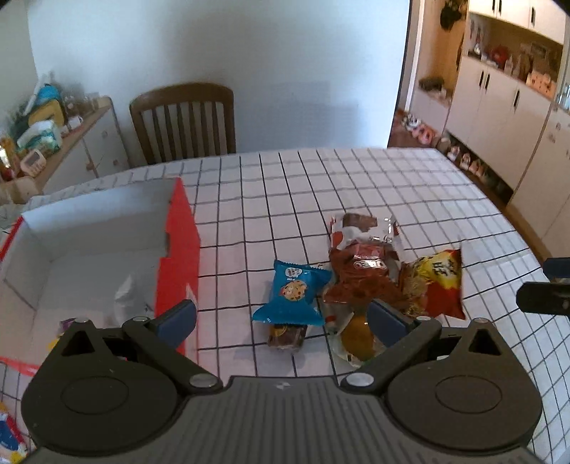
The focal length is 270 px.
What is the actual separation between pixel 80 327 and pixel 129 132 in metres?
1.157

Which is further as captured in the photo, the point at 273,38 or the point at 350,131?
the point at 350,131

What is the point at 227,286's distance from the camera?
30.2cm

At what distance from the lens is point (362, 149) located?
1.703 ft

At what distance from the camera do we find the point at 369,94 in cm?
103.1

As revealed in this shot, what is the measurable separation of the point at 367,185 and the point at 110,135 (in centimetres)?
96.0

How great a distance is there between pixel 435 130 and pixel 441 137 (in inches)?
7.24

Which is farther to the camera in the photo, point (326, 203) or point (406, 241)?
point (326, 203)

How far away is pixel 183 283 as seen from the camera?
9.51 inches

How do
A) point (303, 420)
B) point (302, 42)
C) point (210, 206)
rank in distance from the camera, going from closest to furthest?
point (303, 420) < point (210, 206) < point (302, 42)

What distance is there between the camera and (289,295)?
248mm

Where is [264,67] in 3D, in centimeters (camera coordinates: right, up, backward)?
(-6.8, 66.2, -88.8)

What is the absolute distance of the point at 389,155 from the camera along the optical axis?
510 millimetres

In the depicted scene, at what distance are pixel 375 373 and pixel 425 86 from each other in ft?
9.991

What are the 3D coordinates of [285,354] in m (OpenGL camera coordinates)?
(0.004, -0.115, -0.248)

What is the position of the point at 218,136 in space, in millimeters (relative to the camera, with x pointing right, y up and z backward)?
(-248, 396, -966)

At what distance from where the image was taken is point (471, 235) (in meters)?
0.355

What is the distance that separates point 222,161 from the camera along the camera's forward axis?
482mm

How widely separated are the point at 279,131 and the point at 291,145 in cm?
9.2

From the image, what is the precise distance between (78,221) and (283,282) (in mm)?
285

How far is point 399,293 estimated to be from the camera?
0.247 metres

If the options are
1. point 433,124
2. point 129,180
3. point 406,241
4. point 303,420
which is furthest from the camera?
point 433,124

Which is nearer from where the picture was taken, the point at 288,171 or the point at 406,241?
the point at 406,241
